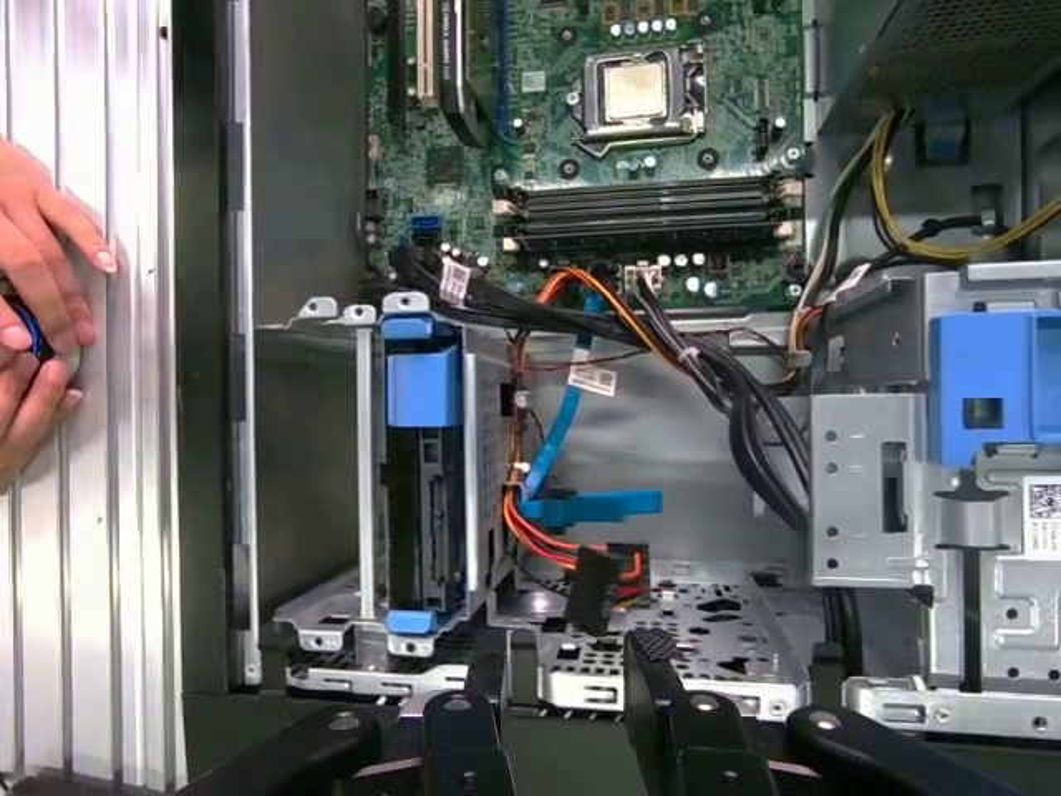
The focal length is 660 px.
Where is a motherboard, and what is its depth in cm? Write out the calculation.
Location: (617, 140)
Edges: (368, 155), (808, 155)
Apparent size = 808 - 368 = 440 px
True size: about 24.4 cm
Depth = focal length * true size / apparent size = 660 * 24.4 / 440 = 36.6 cm
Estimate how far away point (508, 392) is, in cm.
30.5
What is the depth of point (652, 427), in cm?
37.8
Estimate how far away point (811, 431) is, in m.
0.208
